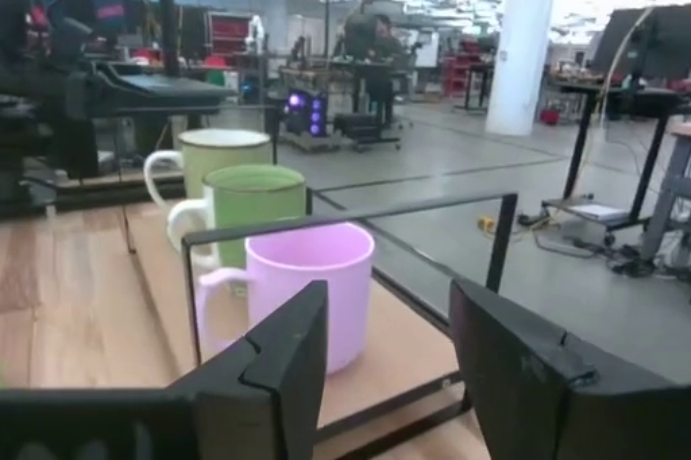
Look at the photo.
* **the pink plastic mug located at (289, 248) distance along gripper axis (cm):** 18.7
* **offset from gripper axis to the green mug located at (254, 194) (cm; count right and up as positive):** -8.4, -4.8
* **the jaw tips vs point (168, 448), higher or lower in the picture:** higher
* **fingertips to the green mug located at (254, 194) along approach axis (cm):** 23.6
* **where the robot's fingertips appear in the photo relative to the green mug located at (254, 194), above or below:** below
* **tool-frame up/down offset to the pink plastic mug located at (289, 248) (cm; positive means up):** -7.2
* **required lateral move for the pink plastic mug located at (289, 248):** left
